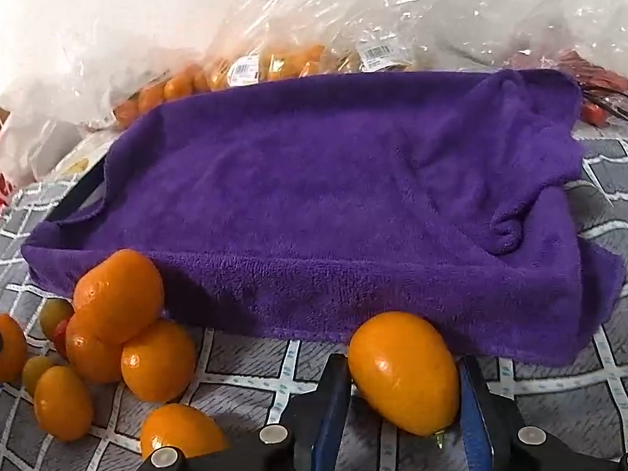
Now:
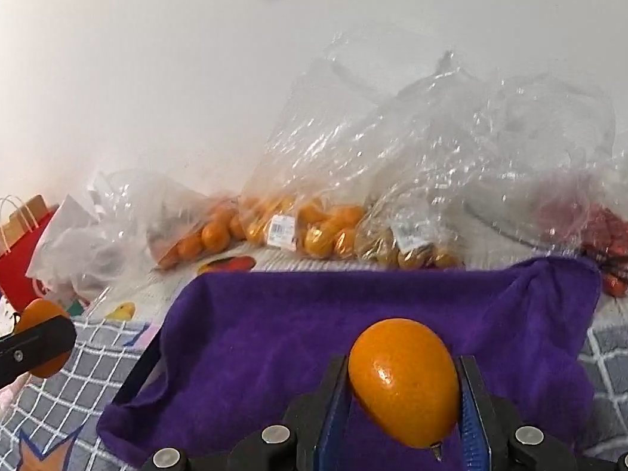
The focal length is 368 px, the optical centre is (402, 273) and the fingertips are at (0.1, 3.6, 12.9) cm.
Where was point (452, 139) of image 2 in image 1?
out of view
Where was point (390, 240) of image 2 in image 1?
[356, 62]
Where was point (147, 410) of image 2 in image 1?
[79, 229]
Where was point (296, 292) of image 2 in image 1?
[253, 108]
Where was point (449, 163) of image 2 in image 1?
out of view
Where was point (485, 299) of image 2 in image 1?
[454, 97]
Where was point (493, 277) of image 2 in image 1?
[463, 78]
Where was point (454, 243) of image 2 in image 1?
[423, 59]
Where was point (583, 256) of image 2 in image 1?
[560, 71]
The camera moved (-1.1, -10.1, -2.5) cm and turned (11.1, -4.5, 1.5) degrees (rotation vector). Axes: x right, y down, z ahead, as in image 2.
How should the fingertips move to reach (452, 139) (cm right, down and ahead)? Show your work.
Match in image 1: out of view, so can't triangulate
Depth ≈ 31.0 cm
Right of the camera ≈ 4.5 cm
Down from the camera ≈ -11.9 cm
From the fingertips = (right, down, depth) − fingertips = (4.5, -11.9, 31.0) − (0.1, 3.6, 12.9) = (4.4, -15.5, 18.1) cm
Would closing now pinch that exact spot? no
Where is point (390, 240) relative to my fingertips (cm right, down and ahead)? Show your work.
Match in image 1: (356, 62)
Lens distortion: too large to triangulate
Depth ≈ 36.7 cm
Right of the camera = (x − centre x) × depth ÷ focal length = (390 − 402) × 36.7 ÷ 368 = -1.2 cm
Down from the camera = (y − centre y) × depth ÷ focal length = (240 − 273) × 36.7 ÷ 368 = -3.3 cm
From the fingertips = (right, down, depth) − fingertips = (-1.2, -3.3, 36.7) − (0.1, 3.6, 12.9) = (-1.3, -6.9, 23.8) cm
Would closing now pinch that exact spot? no
